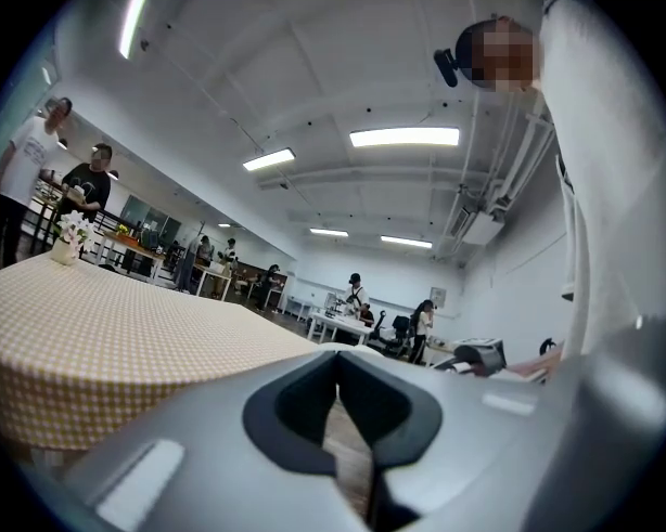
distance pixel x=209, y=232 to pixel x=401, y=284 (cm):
696.5
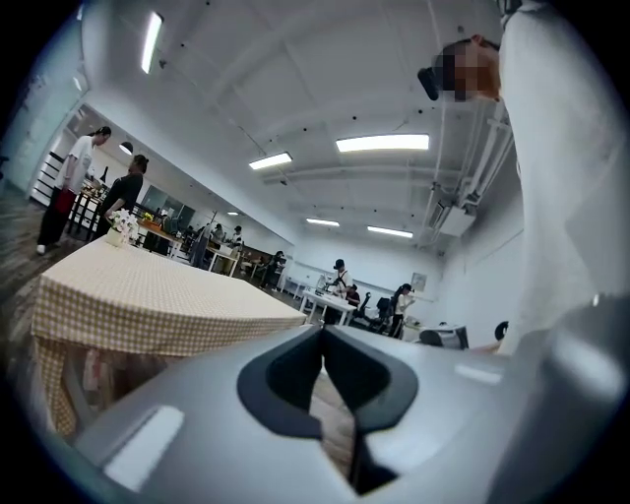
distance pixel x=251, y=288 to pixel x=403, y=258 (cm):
481.8
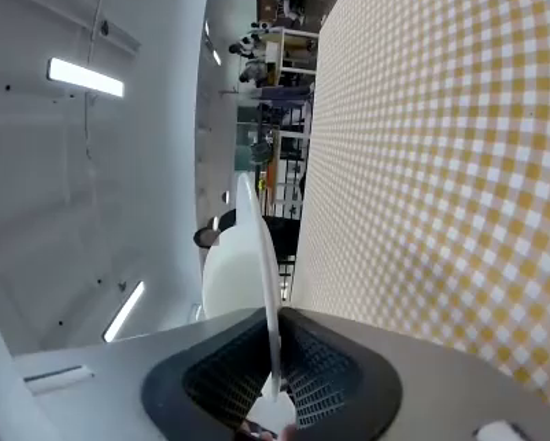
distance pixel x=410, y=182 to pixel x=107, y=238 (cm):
421.5
